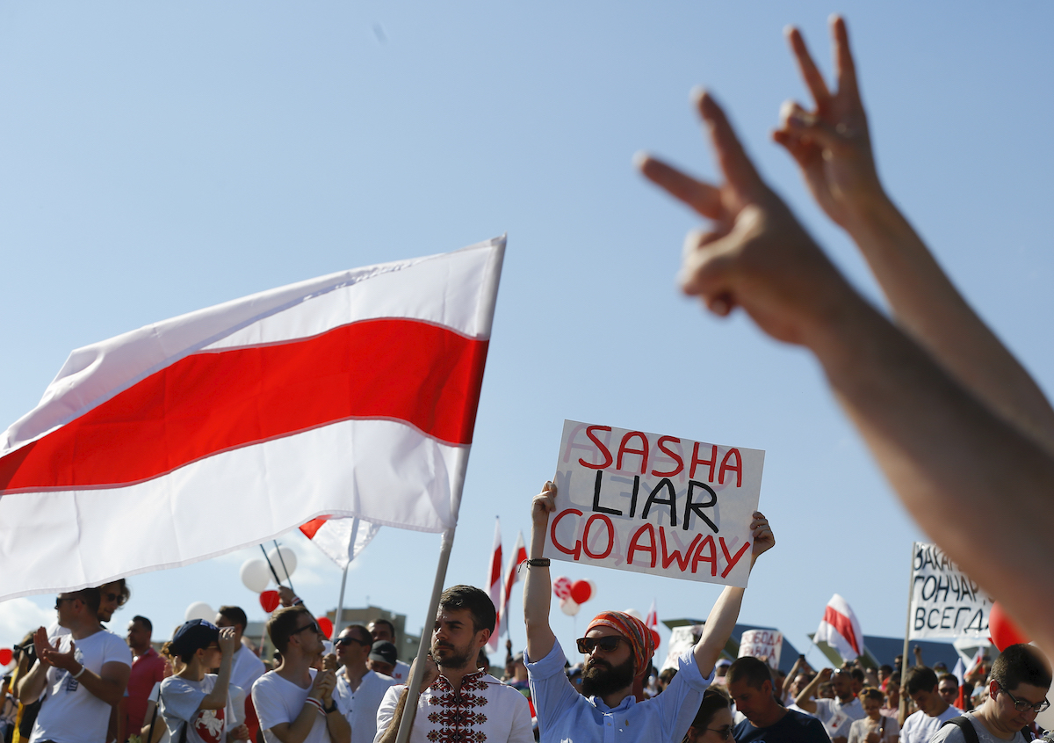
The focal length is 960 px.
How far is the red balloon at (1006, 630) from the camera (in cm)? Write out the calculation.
Edge pixels: (993, 603), (1028, 643)
Physical size ≈ 30.2 cm
Apparent size = √((1028 - 993)² + (643 - 603)²) = 53 px
Depth = focal length × physical size / apparent size = 960 × 30.2 / 53 = 547.0 cm
